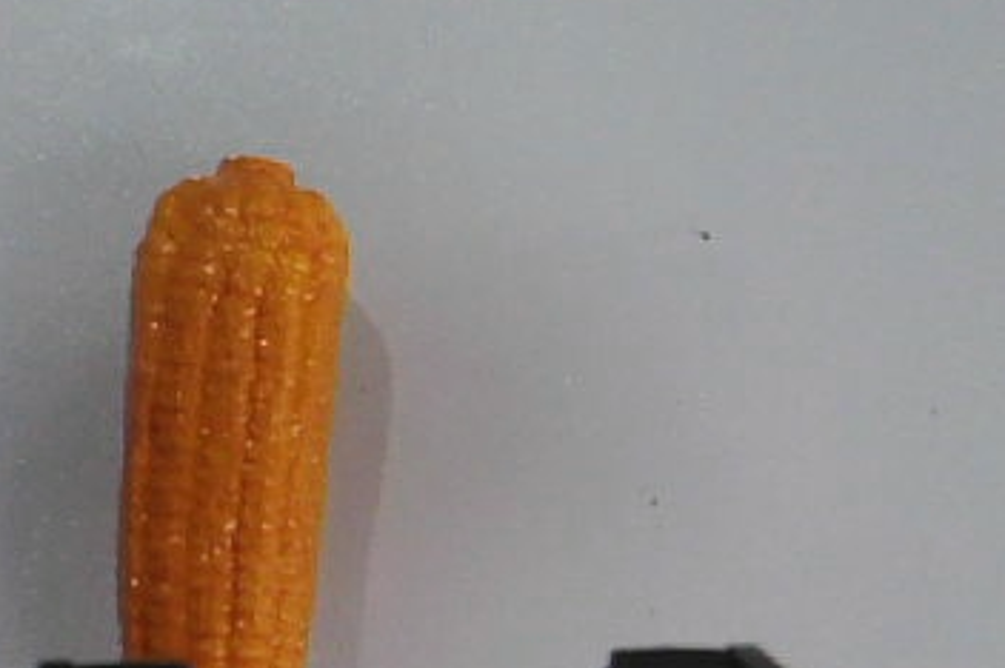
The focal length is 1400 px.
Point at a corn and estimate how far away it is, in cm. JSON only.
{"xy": [224, 463], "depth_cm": 28.6}
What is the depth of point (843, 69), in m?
0.343
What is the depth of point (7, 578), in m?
0.324
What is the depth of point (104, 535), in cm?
32.6
